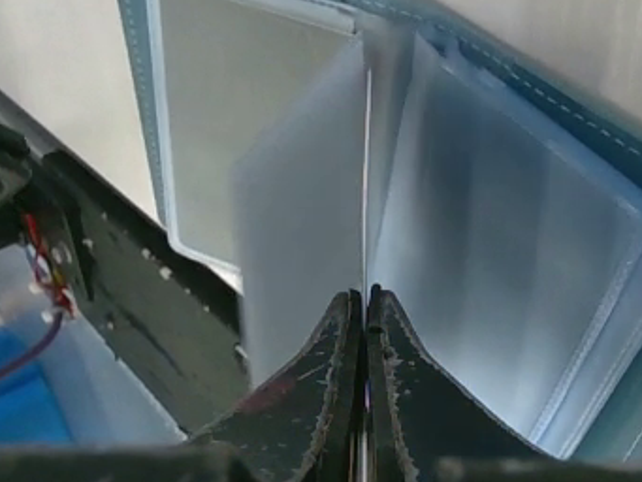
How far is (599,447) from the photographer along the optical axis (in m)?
0.152

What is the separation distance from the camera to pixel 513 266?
15.0cm

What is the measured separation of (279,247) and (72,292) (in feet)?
1.243

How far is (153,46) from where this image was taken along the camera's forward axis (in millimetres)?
179

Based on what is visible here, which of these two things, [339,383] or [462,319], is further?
[462,319]

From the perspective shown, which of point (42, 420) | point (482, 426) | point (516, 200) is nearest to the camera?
point (482, 426)

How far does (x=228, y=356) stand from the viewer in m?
0.330

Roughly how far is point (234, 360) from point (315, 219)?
0.174 m

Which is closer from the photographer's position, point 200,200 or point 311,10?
point 311,10

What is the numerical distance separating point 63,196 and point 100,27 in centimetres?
14.9

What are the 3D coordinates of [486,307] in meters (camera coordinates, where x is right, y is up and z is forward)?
(0.037, -0.015, 0.162)

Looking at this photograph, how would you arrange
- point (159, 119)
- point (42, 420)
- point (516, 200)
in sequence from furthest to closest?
1. point (42, 420)
2. point (159, 119)
3. point (516, 200)

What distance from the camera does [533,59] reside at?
136 mm

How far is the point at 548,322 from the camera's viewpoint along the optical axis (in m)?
0.147

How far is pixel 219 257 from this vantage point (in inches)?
8.50

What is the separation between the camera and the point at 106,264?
42.1 cm

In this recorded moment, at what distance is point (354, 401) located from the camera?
0.095 metres

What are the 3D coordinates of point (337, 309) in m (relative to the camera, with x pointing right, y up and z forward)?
(0.003, -0.012, 0.130)

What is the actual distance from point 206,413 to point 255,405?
30.2 cm

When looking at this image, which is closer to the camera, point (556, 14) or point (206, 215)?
point (556, 14)

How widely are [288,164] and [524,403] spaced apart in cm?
7.5

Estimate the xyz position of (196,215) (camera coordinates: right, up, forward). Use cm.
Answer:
(-3.4, 0.7, 21.0)
